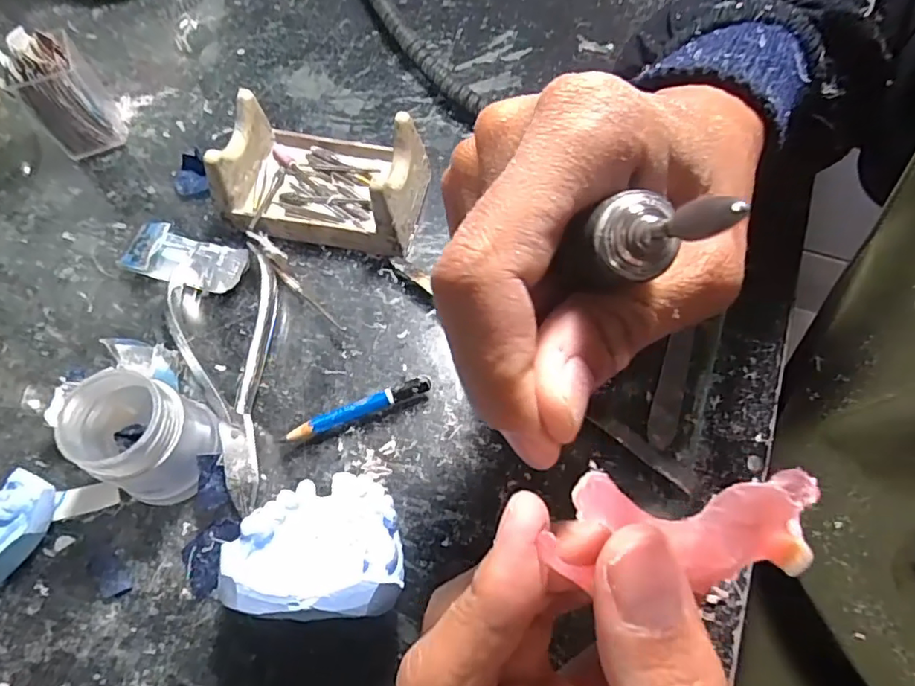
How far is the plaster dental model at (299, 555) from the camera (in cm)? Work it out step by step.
Opposite edges: (221, 546), (402, 546)
Actual size across the view ≈ 6.7 cm
Size in the image = 402 - 221 = 181 px
Focal length ≈ 560 px
Depth = focal length * actual size / size in the image = 560 * 6.7 / 181 = 20.7 cm
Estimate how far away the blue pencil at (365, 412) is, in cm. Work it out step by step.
Opposite edges: (283, 441), (431, 383)
Actual size across the view ≈ 7.0 cm
Size in the image = sqrt((431 - 283)^2 + (441 - 383)^2) = 159 px
Depth = focal length * actual size / size in the image = 560 * 7.0 / 159 = 24.7 cm
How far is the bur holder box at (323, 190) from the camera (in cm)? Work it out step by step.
Opposite edges: (205, 152), (427, 192)
Actual size across the view ≈ 11.4 cm
Size in the image = sqrt((427 - 205)^2 + (192 - 152)^2) = 226 px
Depth = focal length * actual size / size in the image = 560 * 11.4 / 226 = 28.2 cm
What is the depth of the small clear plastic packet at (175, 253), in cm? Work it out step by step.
Opposite edges: (131, 241), (241, 277)
Actual size across the view ≈ 5.7 cm
Size in the image = sqrt((241 - 131)^2 + (277 - 241)^2) = 116 px
Depth = focal length * actual size / size in the image = 560 * 5.7 / 116 = 27.5 cm
